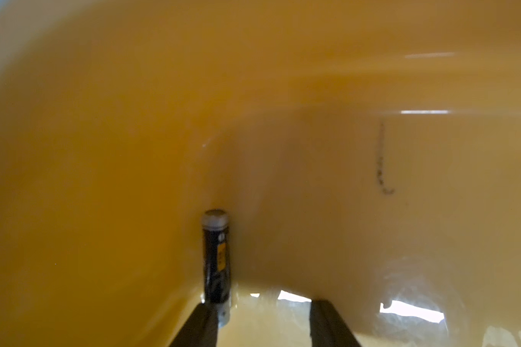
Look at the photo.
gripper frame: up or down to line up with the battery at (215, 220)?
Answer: Up
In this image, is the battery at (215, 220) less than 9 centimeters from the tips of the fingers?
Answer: Yes
